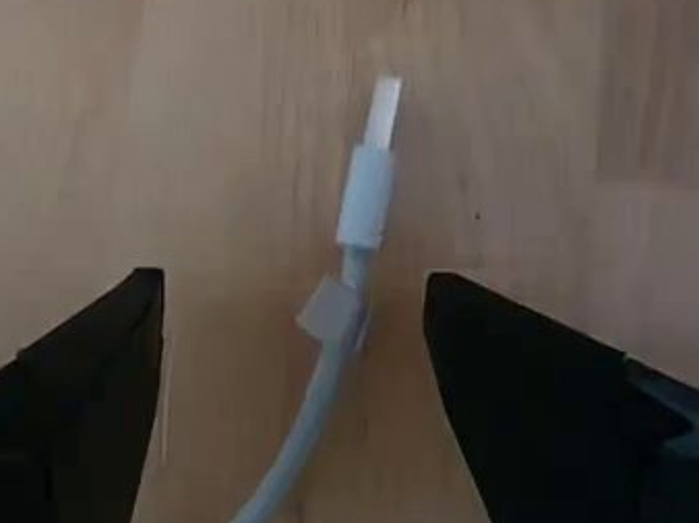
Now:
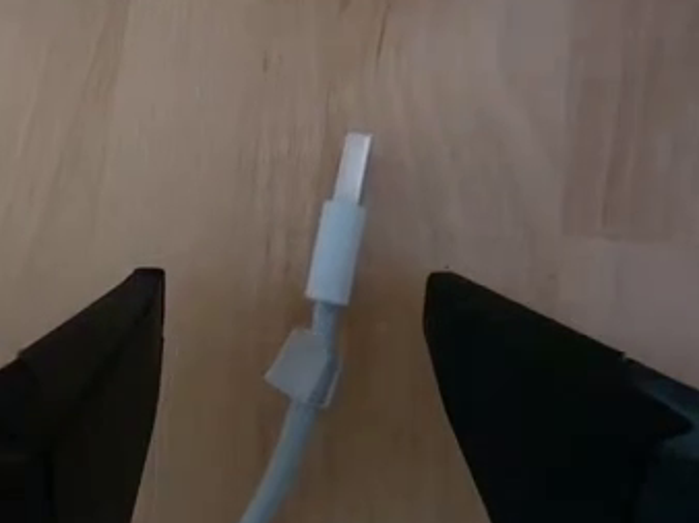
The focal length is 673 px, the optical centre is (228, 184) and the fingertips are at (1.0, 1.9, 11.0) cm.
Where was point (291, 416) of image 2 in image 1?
[322, 360]
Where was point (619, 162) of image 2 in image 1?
[655, 105]
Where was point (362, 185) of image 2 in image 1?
[393, 129]
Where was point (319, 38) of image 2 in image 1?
out of view
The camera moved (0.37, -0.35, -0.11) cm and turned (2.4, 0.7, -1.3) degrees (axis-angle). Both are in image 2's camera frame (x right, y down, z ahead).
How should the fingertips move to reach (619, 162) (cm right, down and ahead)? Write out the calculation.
Match in image 1: (655, 105)
Lens distortion: small
Corrected for the turn = (655, 105) rotated by (-2.4, -0.7, 1.3) degrees = (643, 143)
Shift in x = 643 - 619 = 24 px
Pixels from centre = 643 - 228 = 415 px
Depth = (focal length * move right - pixels from centre * move ahead) / shift = (673 * 0.37 - 415 * (-0.11)) / 24 = (249.01 - (-45.65)) / 24 = 294.66 / 24 = 12.3 cm
Right of the camera = (x - centre x) * depth / focal length = (619 - 228) * 12.3 / 673 = 7.1 cm
Down from the camera = (y - centre y) * depth / focal length = (162 - 184) * 12.3 / 673 = -0.4 cm
Offset = (right, down, depth) - fingertips = (7.1, -0.4, 12.3) - (1.0, 1.9, 11.0) = (6.1, -2.3, 1.3) cm
Between the fingers? no
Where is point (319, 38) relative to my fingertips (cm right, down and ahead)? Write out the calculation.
Match in image 1: out of view, so can't triangulate
Depth by eye ~ 13.2 cm
Right of the camera = (x - centre x) * depth / focal length = (319 - 228) * 13.2 / 673 = 1.8 cm
Down from the camera = (y - centre y) * depth / focal length = (38 - 184) * 13.2 / 673 = -2.9 cm
Offset = (right, down, depth) - fingertips = (1.8, -2.9, 13.2) - (1.0, 1.9, 11.0) = (0.8, -4.8, 2.2) cm
Between the fingers? no
